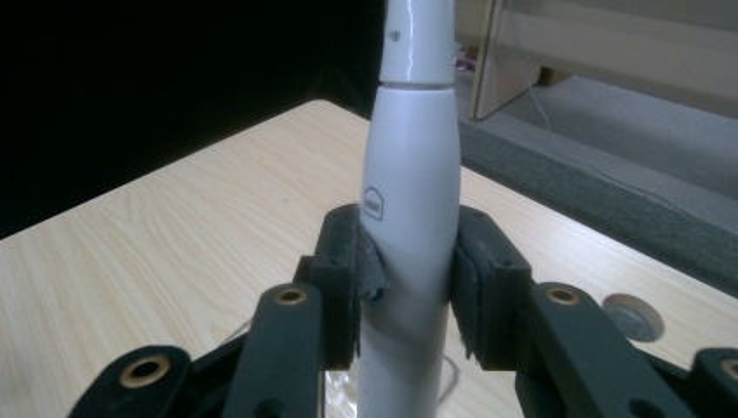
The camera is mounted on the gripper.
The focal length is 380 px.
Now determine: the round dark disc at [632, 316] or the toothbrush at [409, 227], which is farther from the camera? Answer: The round dark disc
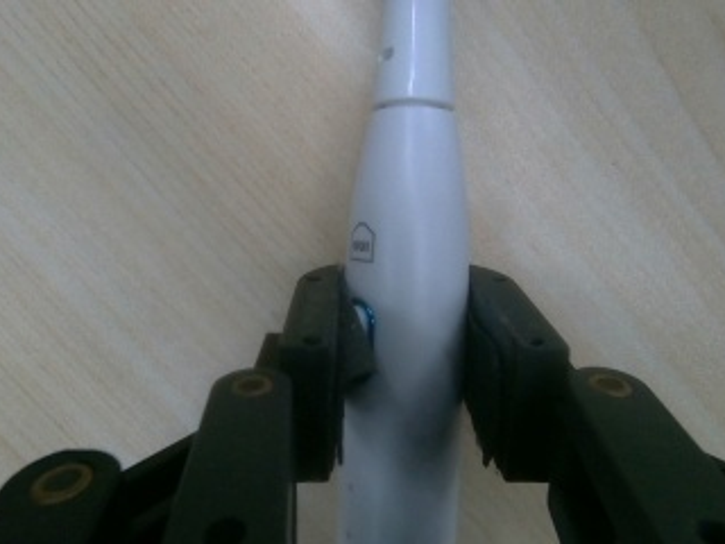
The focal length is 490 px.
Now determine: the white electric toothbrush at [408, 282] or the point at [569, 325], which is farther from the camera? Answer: The point at [569, 325]
